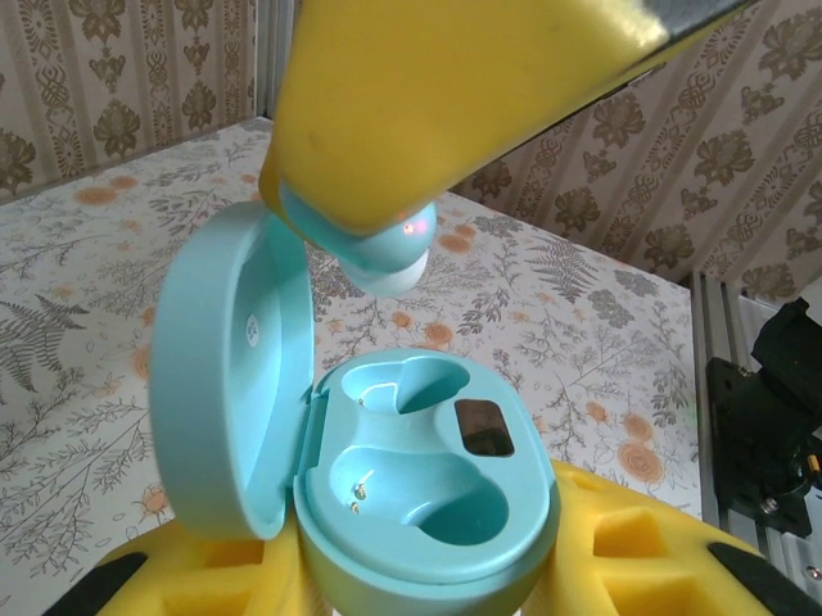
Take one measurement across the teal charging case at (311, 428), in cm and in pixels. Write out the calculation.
Actual size ≈ 5.7 cm
Edge pixels: (156, 316), (531, 588)
Size in pixels = √((531 - 156)² + (588 - 316)²) = 463 px
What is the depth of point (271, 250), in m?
0.091
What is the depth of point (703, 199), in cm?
67.1
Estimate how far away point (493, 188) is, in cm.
78.4
